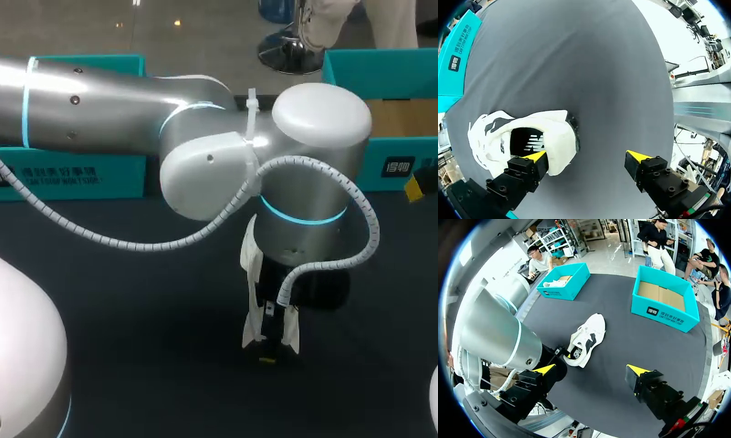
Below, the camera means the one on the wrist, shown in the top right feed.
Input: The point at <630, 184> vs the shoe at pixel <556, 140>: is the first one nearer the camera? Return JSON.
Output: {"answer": false}
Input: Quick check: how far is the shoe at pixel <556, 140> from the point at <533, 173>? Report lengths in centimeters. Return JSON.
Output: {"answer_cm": 4.0}
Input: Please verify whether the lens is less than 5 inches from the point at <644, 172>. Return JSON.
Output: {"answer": true}
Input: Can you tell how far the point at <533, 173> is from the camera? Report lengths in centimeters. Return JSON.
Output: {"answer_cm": 6.5}
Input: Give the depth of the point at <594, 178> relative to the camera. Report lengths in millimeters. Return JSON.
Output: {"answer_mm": 215}
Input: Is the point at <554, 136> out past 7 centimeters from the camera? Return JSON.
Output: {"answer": true}
